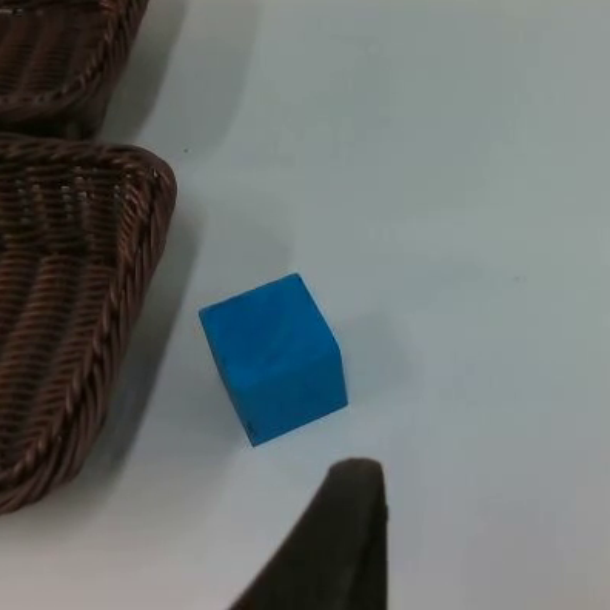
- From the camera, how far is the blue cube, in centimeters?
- Approx. 40.7cm.
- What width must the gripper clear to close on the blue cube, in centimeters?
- Approx. 5.1cm.
